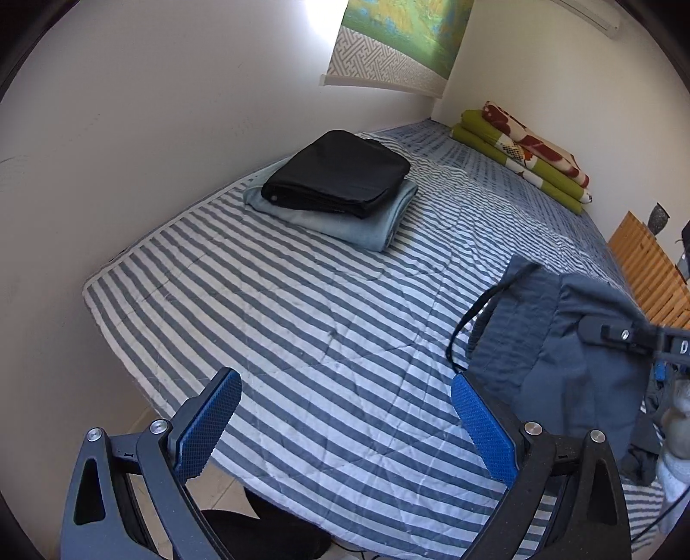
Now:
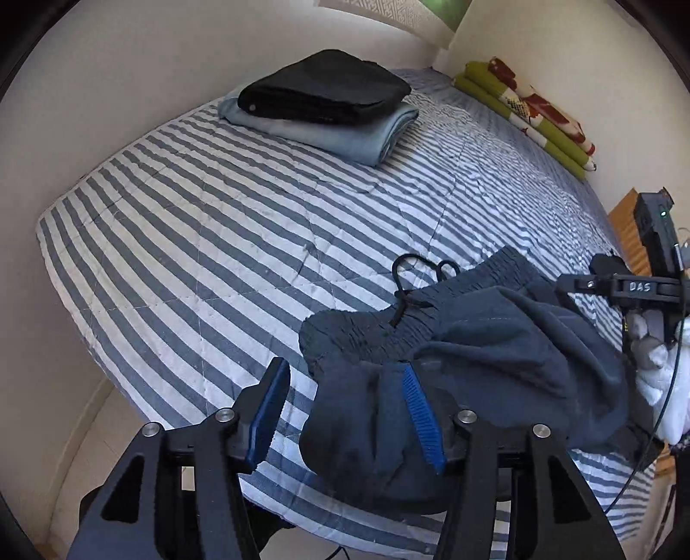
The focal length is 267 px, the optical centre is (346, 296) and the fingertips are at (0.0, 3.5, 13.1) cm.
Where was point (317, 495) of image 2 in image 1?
[344, 510]
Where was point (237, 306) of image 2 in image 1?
[281, 380]
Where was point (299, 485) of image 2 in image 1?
[331, 503]
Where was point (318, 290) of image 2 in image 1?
[341, 366]
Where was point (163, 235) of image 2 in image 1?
[213, 320]
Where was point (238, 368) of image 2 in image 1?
[285, 424]
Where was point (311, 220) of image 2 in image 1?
[332, 309]
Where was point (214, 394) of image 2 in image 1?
[267, 443]
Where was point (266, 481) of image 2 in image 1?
[308, 500]
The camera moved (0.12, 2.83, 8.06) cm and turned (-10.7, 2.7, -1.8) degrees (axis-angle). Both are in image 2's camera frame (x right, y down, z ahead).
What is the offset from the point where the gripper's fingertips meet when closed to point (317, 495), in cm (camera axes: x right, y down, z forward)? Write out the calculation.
Match in image 1: (344, 510)
Lens distortion: too large to triangulate
Depth ≈ 14.1 cm
Right of the camera ≈ -1.9 cm
Down from the camera ≈ 13.3 cm
From the fingertips = (right, down, depth) - fingertips = (-1.9, 13.3, 14.1) - (0.0, 3.5, 13.1) = (-1.9, 9.8, 1.0) cm
Would closing now pinch that exact spot? no
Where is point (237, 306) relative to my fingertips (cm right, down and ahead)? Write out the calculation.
Match in image 1: (281, 380)
Lens distortion: small
With the camera's turn undone = (281, 380) rotated by (10.7, -2.7, 1.8) degrees = (269, 326)
Shift in x = 269 - 237 = 32 px
Pixels from centre = 269 - 346 = -77 px
Depth = (focal length · move right - pixels from centre · move ahead) / shift = (267 · 0.12 - (-77) · 8.06) / 32 = (32.04 - (-620.62)) / 32 = 652.66 / 32 = 20.4 cm
Right of the camera ≈ -8.9 cm
Down from the camera ≈ 0.9 cm
From the fingertips = (right, down, depth) - fingertips = (-8.9, 0.9, 20.4) - (0.0, 3.5, 13.1) = (-8.9, -2.6, 7.3) cm
Would closing now pinch that exact spot? no
